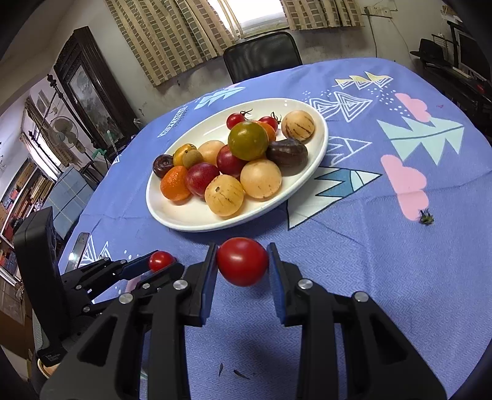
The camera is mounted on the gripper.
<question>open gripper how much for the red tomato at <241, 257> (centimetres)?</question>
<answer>About 3.1 centimetres, judging by the image.</answer>
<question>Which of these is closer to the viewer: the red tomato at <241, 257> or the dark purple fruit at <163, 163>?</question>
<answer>The red tomato is closer.</answer>
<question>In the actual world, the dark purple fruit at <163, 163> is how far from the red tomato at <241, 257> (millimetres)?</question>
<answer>That's roughly 220 millimetres.</answer>
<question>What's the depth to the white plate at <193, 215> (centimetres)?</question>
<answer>The white plate at <193, 215> sits about 21.3 centimetres away.</answer>
